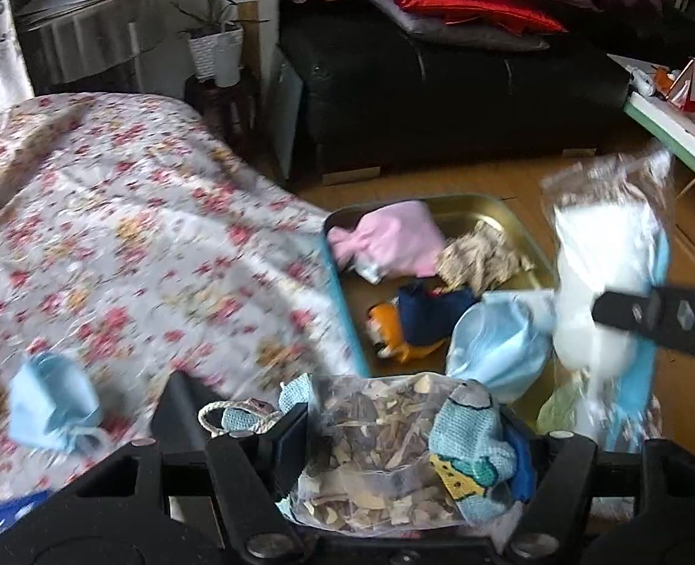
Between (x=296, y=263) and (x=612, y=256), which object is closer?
(x=612, y=256)

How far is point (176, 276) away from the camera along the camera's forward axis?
386mm

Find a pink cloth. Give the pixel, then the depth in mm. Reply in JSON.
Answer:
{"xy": [392, 237], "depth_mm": 383}

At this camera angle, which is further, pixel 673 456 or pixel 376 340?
pixel 376 340

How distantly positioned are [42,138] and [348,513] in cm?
68.2

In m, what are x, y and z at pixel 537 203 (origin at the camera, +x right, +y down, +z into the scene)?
(0.486, -0.211, 1.081)

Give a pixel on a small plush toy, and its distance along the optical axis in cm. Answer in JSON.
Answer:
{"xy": [418, 319], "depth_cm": 32.1}

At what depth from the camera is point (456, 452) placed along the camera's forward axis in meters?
0.10

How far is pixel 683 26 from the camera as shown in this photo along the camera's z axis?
1.88 metres

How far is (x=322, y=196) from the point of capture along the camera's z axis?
42.18 inches

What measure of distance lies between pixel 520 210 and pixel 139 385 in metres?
0.99

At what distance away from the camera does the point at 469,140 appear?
3.528 feet

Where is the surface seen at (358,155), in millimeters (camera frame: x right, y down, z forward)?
(23, -300, 1038)

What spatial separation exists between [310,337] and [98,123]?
520 mm

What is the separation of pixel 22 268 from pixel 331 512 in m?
0.46

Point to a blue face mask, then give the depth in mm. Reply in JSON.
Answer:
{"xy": [500, 337], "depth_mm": 297}

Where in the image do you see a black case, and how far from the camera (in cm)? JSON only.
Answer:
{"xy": [179, 409], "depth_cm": 24.2}

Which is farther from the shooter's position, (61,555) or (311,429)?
(311,429)

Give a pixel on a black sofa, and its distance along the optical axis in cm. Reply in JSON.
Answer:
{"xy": [431, 96], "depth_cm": 93.9}

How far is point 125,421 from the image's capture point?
11.48 inches

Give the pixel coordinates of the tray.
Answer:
[340,283]

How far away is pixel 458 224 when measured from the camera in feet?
1.51

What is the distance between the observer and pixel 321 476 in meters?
0.11
